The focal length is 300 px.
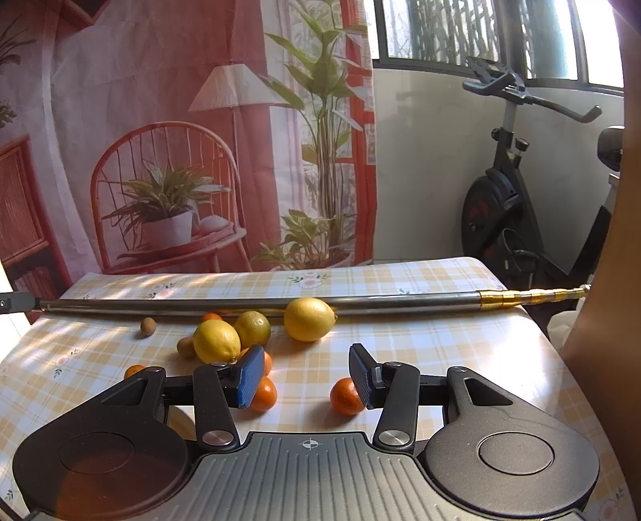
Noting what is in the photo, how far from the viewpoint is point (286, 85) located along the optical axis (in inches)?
28.19

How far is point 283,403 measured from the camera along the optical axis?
300 mm

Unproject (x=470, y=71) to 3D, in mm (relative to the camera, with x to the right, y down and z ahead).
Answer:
(820, -1054, 1066)

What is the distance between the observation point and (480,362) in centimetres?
31.3

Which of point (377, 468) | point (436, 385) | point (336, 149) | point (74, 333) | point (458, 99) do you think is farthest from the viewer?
point (458, 99)

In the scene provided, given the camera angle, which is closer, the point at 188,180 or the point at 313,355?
the point at 313,355

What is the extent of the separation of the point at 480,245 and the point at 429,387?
1.229 metres

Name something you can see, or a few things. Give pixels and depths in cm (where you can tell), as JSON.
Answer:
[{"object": "long metal pole", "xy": [240, 305]}, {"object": "greenish lemon", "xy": [253, 329], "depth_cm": 35.9}, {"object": "checked tablecloth", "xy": [421, 345], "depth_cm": 35.3}]

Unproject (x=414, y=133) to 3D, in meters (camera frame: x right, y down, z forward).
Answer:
(0.496, -0.683, 1.215)

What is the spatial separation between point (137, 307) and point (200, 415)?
45.0cm

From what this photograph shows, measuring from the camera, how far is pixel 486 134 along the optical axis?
1146 millimetres

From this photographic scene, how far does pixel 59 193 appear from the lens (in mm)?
530

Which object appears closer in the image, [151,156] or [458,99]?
[151,156]

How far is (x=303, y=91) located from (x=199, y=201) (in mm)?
436

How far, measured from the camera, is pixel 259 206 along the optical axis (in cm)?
85.3

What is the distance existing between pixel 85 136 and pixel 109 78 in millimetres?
154

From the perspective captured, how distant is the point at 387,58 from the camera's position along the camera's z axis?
1.130m

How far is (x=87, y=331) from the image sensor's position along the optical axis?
418 millimetres
